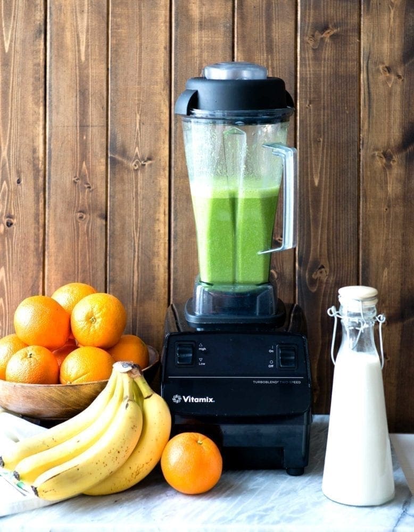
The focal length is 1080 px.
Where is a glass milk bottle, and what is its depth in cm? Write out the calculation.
Pixel: (358, 407)
Edge pixels: (357, 286), (358, 505)
Span in pixels = √((358 − 357)² + (505 − 286)²) = 219 px
True span ≈ 25.9 cm
Depth = focal length × true span ÷ span in pixels = 1080 × 25.9 ÷ 219 = 127.7 cm
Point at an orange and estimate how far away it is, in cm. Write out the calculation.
Pixel: (191, 463)
Edge pixels: (172, 438), (210, 488)
Span in pixels = √((210 − 172)² + (488 − 438)²) = 63 px
True span ≈ 7.6 cm
Depth = focal length × true span ÷ span in pixels = 1080 × 7.6 ÷ 63 = 130.3 cm
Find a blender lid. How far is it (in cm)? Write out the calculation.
Pixel: (234, 92)
Edge pixels: (179, 96), (287, 92)
Span in pixels = √((287 − 179)² + (96 − 92)²) = 108 px
True span ≈ 13.5 cm
Depth = focal length × true span ÷ span in pixels = 1080 × 13.5 ÷ 108 = 135.0 cm
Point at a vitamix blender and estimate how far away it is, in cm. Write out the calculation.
Pixel: (231, 282)
Edge pixels: (234, 62), (244, 467)
Span in pixels = √((244 − 234)² + (467 − 62)²) = 405 px
True span ≈ 51.0 cm
Depth = focal length × true span ÷ span in pixels = 1080 × 51.0 ÷ 405 = 136.0 cm
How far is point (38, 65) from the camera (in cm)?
158.5
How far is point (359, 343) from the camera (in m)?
1.291
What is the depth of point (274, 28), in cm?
156.3
